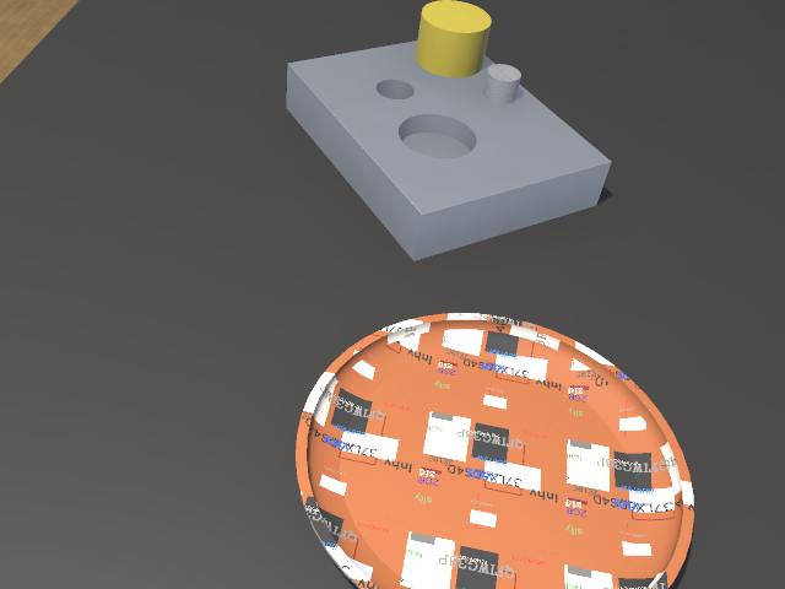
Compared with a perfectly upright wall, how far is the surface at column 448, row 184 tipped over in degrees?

90 degrees

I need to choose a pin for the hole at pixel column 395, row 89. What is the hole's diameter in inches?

1 inch

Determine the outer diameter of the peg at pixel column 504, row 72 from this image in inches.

1 inch

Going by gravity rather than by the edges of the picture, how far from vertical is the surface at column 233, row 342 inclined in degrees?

90 degrees

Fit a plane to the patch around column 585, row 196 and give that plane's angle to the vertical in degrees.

0 degrees

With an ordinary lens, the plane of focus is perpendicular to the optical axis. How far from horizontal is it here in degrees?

47 degrees

